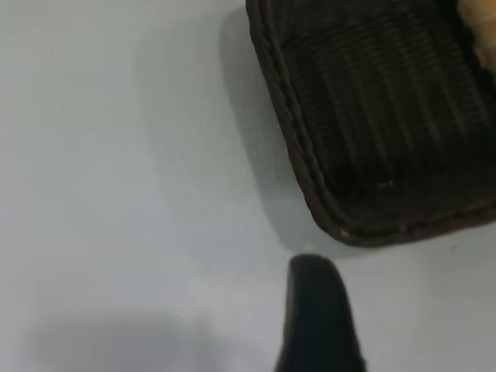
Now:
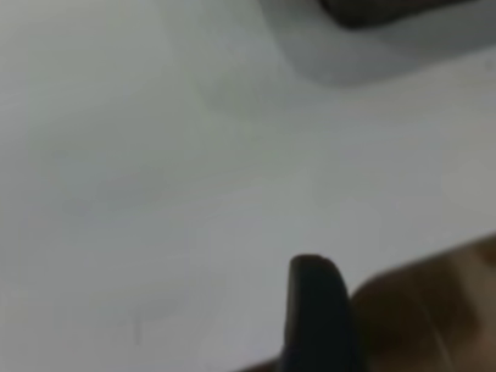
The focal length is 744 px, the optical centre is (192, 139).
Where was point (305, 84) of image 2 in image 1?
[286, 254]
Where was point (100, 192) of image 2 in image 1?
[93, 350]
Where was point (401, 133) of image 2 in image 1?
[368, 310]
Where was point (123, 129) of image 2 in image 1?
[117, 288]
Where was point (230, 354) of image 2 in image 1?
out of view
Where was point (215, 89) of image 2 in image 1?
[203, 252]
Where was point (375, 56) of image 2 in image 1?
hidden
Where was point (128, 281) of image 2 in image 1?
out of view
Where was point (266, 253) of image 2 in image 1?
out of view
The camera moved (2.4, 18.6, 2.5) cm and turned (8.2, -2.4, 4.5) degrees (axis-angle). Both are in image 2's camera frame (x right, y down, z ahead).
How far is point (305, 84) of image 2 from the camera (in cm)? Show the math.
Same point in image 1: (286, 254)
Lens distortion: small
Corrected for the turn = (286, 254) rotated by (-8.2, 2.4, -4.5) degrees = (335, 358)
Parallax in y = 358 - 84 = 274 px
Pixels from centre = 358 - 139 = 219 px
Depth = (focal length * move down - pixels from centre * move ahead) / parallax = (744 * 18.6 - 219 * 2.5) / 274 = (13838.4 - 547.5) / 274 = 13290.9 / 274 = 48.5 cm
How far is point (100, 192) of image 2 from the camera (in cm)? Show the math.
Same point in image 1: (93, 350)
Lens distortion: small
Corrected for the turn = (93, 350) rotated by (-8.2, 2.4, -4.5) degrees = (142, 476)
Parallax in y = 476 - 192 = 284 px
Pixels from centre = 476 - 139 = 337 px
Depth = (focal length * move down - pixels from centre * move ahead) / parallax = (744 * 18.6 - 337 * 2.5) / 284 = (13838.4 - 842.5) / 284 = 12995.9 / 284 = 45.8 cm
